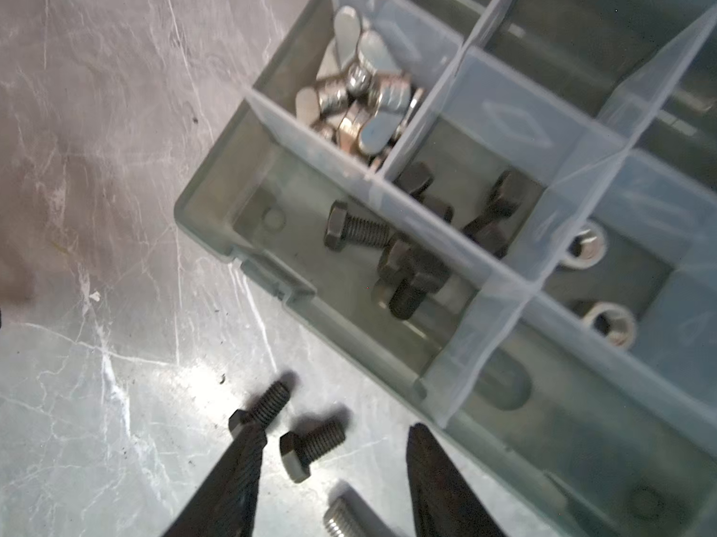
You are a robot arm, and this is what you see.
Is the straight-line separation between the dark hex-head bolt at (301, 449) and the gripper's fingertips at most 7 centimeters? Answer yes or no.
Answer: no
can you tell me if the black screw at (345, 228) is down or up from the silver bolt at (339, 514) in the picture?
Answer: up
